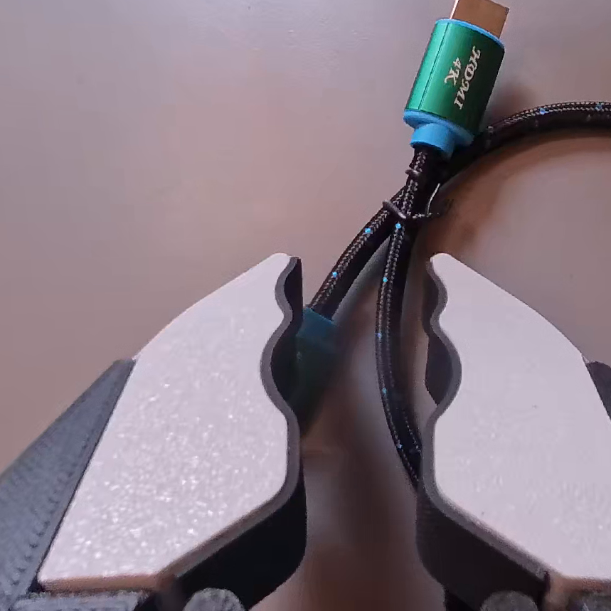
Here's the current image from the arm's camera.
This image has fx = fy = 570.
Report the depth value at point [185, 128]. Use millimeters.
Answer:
180 mm
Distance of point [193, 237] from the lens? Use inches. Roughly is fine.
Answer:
7 in
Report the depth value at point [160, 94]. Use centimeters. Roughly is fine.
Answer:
18 cm
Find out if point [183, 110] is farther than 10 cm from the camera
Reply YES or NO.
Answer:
YES
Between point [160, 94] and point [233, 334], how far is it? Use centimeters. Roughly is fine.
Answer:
11 cm
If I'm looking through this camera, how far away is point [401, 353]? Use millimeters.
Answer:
153 mm
